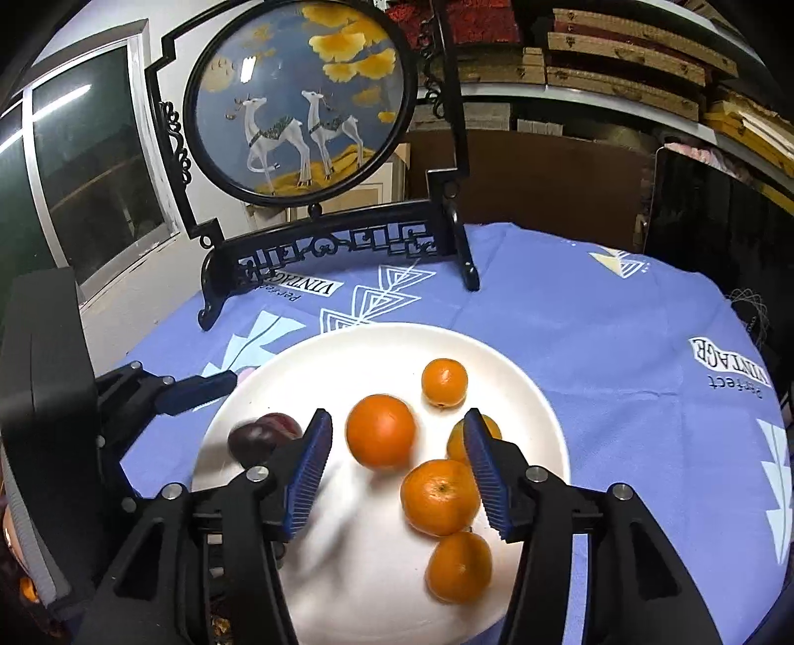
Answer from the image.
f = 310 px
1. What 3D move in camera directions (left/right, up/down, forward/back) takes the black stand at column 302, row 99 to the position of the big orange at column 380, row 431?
10.5 cm right, then 33.1 cm down, then 11.3 cm back
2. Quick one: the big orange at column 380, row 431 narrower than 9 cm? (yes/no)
yes
